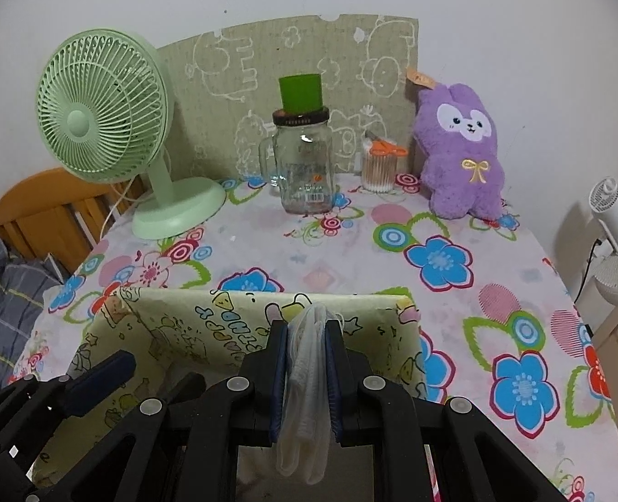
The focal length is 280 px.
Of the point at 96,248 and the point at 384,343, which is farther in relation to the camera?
the point at 96,248

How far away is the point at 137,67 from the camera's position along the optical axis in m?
0.209

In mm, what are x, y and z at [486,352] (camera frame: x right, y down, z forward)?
(158, 89, 203)

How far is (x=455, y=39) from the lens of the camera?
0.313m

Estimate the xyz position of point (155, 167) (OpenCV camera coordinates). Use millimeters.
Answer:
(-236, -131, 375)

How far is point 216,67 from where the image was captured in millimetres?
383

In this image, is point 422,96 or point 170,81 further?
point 422,96

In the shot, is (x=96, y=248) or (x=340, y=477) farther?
(x=96, y=248)

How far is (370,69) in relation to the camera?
375mm

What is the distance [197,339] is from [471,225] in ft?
1.182

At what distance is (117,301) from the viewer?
0.158 meters

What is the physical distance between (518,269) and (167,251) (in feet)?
1.502

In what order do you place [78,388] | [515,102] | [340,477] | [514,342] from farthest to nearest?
[515,102], [514,342], [340,477], [78,388]

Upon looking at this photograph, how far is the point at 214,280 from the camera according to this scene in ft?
0.998

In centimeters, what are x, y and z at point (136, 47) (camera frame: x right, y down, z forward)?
(-17.8, -21.5, 19.5)

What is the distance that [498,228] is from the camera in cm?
33.6

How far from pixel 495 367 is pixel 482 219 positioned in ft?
0.783

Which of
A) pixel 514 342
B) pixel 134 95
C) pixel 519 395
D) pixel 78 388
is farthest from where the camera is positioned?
pixel 134 95

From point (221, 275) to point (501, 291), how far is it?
0.315 metres

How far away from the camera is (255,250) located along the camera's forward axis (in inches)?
13.39

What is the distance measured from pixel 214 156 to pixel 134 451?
1.709ft

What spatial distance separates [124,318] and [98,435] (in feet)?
0.281

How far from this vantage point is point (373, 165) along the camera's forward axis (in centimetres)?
40.0
